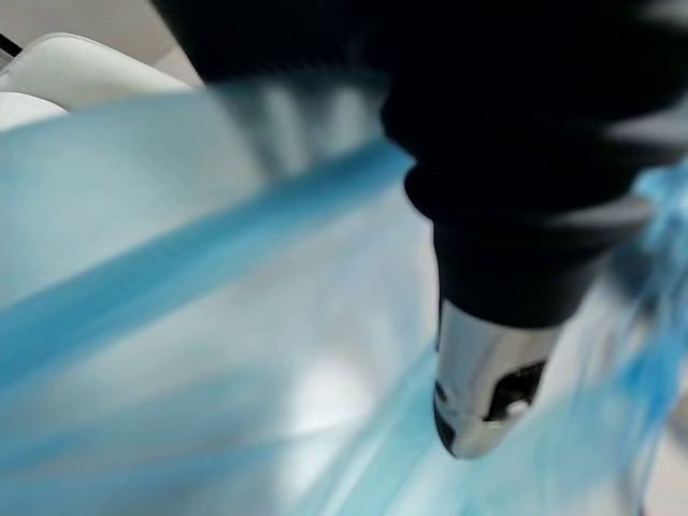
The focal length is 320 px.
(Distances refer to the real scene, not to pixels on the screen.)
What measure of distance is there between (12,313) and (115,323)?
39 millimetres

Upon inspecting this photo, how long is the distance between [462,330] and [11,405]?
0.18 meters

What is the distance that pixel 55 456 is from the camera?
133 millimetres

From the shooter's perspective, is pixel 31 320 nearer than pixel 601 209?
No

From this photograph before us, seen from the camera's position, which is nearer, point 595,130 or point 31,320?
point 595,130

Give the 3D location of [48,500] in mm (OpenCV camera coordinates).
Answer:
(-121, 93, 125)

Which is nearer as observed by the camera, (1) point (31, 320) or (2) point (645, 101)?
(2) point (645, 101)

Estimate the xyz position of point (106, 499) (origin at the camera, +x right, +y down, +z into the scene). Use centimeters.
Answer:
(-10.6, 10.0, 13.8)

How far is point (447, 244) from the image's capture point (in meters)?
0.07

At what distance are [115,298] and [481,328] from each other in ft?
0.57

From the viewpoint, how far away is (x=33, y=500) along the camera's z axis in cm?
12.3

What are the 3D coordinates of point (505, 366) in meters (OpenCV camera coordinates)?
(0.041, 0.027, 0.087)

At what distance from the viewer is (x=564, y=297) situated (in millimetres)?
71

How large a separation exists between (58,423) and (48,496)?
28mm

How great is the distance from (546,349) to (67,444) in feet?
0.62

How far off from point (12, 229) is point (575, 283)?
24.4 centimetres

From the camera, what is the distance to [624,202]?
5.5cm

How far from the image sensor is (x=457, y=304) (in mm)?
81

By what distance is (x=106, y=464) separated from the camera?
0.14 m

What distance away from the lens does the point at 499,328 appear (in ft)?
0.26

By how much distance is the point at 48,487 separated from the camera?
127 mm
